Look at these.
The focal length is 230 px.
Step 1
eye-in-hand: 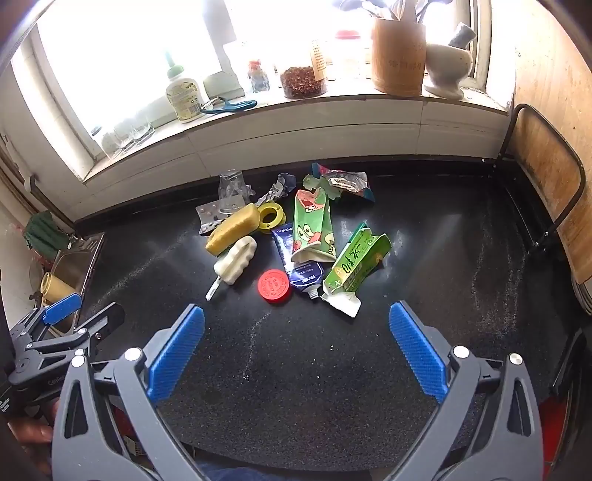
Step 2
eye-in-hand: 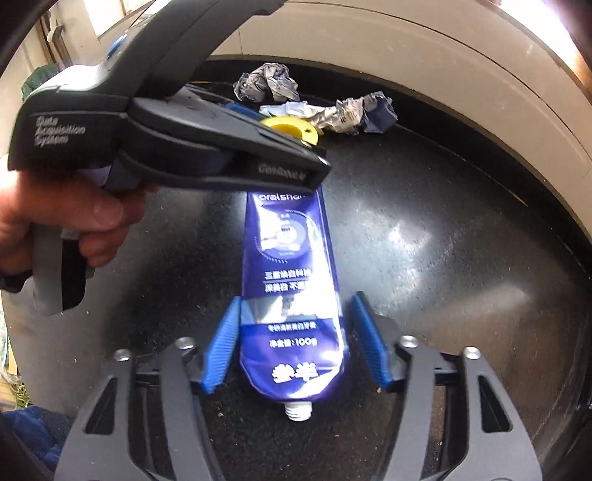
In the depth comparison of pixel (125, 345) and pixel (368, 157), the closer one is pixel (125, 345).
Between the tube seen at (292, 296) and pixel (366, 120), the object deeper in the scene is pixel (366, 120).
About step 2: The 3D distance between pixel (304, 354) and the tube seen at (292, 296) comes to 29 mm.
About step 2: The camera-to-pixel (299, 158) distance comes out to 86 mm.
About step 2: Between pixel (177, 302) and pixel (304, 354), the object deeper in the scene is pixel (177, 302).
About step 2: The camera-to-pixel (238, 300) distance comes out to 111 mm.
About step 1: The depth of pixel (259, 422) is 239 mm.
